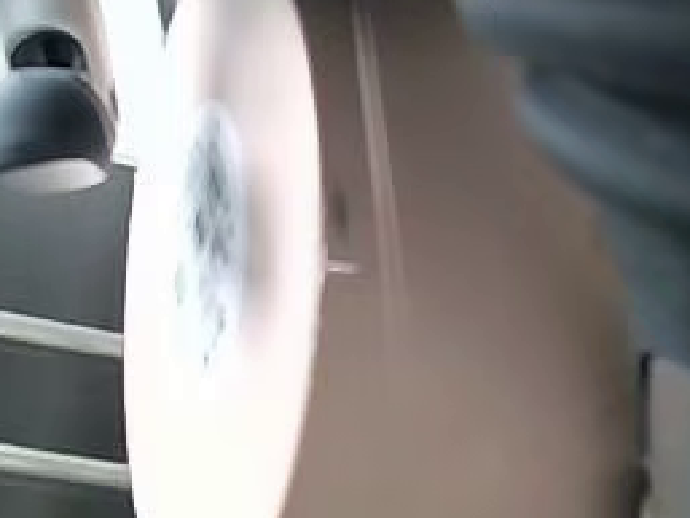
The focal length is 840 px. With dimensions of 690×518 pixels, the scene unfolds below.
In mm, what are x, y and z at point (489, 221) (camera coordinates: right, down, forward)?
(15, -4, 84)

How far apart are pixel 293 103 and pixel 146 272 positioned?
2.15 inches

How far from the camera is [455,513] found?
0.281ft

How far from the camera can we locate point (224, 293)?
101 millimetres

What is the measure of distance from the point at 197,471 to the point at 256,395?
0.071 ft

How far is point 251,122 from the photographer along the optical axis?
96mm

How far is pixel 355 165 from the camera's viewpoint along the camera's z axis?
3.27 inches

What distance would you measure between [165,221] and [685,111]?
0.278 feet

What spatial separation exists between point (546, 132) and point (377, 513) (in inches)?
1.71

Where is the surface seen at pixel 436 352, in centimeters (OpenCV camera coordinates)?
(0.9, 0.9, 8.2)

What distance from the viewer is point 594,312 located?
0.085m

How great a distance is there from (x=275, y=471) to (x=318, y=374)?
0.042 ft

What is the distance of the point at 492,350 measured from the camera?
0.083 meters

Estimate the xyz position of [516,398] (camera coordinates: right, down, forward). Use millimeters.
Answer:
(17, 14, 84)

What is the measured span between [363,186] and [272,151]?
14mm

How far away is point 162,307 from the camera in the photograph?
12.3 cm

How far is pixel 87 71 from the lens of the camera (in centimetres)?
11.9

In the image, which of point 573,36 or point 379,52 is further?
point 379,52

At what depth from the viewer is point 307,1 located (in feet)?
0.288
